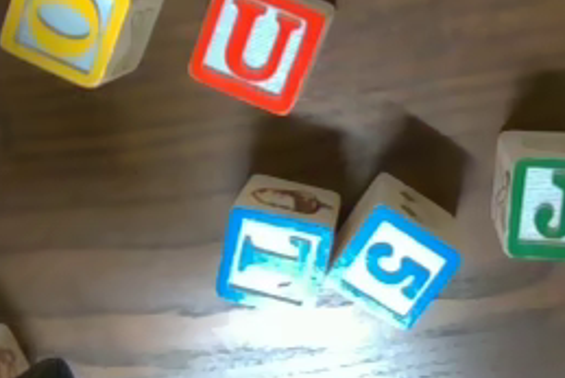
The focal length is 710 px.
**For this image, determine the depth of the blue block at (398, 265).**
About 8.1 inches.

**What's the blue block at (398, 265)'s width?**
About 1.2 inches.

